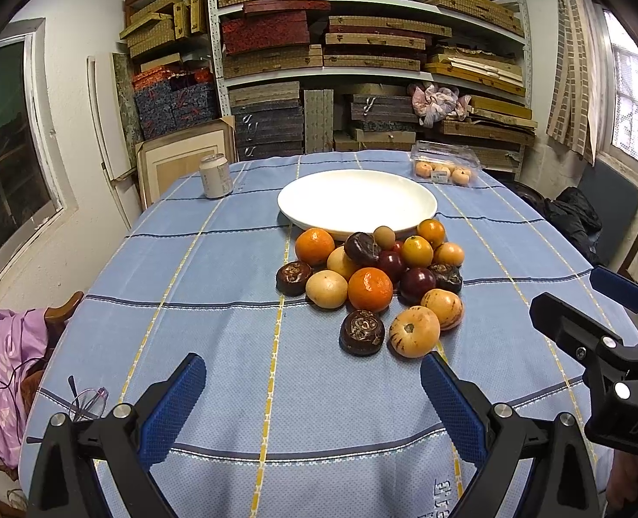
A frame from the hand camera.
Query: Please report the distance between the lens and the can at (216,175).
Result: 20.1 inches.
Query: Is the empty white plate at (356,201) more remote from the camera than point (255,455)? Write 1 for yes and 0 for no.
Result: 1
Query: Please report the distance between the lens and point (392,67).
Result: 44.6 inches.
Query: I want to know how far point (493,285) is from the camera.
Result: 11.4 inches.
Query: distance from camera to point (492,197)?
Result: 19.9 inches.
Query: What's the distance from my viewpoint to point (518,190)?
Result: 50.9 inches.
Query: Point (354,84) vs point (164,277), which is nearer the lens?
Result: Point (164,277).
